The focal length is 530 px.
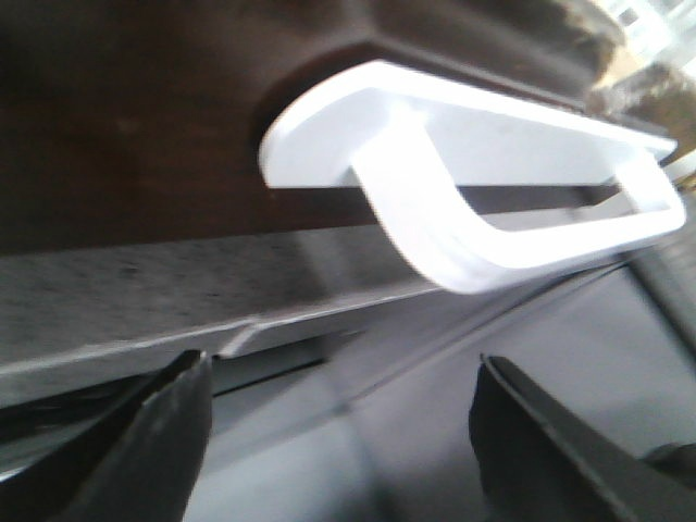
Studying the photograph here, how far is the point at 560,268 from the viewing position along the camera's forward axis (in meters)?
0.117

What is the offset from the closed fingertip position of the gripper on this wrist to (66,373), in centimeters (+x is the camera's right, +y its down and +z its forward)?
(-10.5, 1.7, 8.6)

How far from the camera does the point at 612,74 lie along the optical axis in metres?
0.141

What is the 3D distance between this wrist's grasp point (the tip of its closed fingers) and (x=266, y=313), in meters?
0.142

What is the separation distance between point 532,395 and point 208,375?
0.201ft

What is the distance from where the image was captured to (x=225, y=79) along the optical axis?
0.073 metres

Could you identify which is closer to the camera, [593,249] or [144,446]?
[144,446]

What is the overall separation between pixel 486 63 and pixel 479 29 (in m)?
0.012

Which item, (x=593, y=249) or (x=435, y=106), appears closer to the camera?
(x=435, y=106)

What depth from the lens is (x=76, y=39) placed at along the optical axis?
0.057 meters

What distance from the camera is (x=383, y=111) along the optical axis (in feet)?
0.291

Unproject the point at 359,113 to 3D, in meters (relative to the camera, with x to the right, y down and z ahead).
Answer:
(0.002, -0.020, 0.086)

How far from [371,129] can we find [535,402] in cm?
5.4

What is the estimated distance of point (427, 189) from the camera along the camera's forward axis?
9.5 cm

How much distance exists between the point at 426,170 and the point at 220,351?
18.8cm

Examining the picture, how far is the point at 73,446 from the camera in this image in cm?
7.6

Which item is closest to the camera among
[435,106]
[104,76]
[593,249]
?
[104,76]

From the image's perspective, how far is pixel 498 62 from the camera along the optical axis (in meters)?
0.101

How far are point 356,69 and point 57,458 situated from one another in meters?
0.069

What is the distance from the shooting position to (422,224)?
9.6 cm

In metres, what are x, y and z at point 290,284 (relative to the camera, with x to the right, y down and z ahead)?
(-0.025, 0.020, 0.233)

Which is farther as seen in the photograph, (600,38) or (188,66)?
(600,38)

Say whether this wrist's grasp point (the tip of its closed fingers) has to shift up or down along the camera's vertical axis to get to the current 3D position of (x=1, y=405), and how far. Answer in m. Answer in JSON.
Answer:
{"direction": "down", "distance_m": 0.026}

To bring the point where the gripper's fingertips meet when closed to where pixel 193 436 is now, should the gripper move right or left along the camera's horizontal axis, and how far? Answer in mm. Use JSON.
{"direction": "left", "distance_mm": 28}

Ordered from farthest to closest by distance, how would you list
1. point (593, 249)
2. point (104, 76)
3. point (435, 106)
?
1. point (593, 249)
2. point (435, 106)
3. point (104, 76)

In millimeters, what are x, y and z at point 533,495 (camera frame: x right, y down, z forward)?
(30, 41, 87)
